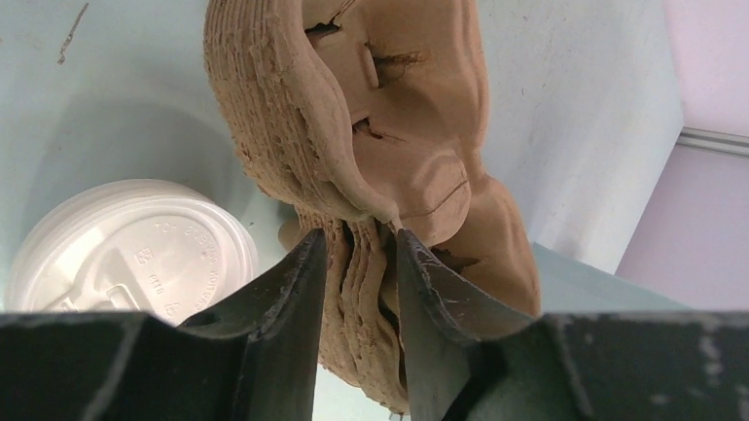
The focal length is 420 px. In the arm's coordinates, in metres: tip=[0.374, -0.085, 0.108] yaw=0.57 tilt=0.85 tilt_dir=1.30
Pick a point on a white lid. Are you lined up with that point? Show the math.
White lid: at (137, 246)
Spot straight below the gripper: (240, 173)
Error right in the picture ≈ -0.058 m
Error up in the picture ≈ -0.011 m
Picture right, in the arm's axes = (cos(yaw), sin(yaw)) = (cos(0.57), sin(0.57)) = (0.842, 0.540)
Picture up, in the arm's axes = (-sin(yaw), cos(yaw)) = (-0.540, 0.842)
Move = error right * picture right + error up * picture up = -0.058 * (0.842, 0.540) + (-0.011) * (-0.540, 0.842) = (-0.043, -0.041) m
Target = tip + move = (0.374, -0.085) + (-0.043, -0.041) = (0.331, -0.126) m
Distance to move = sqrt((-0.043)^2 + (-0.041)^2) = 0.059 m
Lined up (within 0.02 m)? 0.059 >= 0.02, so no
